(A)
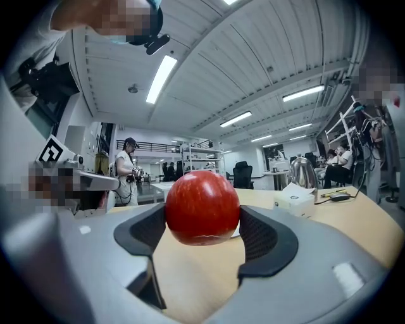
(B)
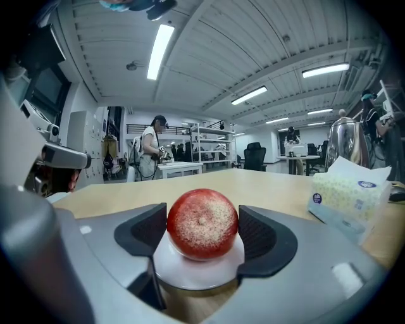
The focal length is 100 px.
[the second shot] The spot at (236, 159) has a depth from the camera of 4.1 m.
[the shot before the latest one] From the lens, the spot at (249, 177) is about 2.1 m away.
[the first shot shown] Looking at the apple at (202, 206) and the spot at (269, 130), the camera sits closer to the apple at (202, 206).
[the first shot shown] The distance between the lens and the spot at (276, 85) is 1.6 m.
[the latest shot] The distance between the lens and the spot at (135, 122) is 6.3 m.
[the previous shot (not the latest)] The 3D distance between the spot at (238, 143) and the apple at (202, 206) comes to 5.5 m.
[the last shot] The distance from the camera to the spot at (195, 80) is 2.1 m.
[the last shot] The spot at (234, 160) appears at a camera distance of 4.0 m.
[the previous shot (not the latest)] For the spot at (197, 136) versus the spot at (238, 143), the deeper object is the spot at (238, 143).
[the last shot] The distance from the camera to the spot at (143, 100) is 2.6 m.
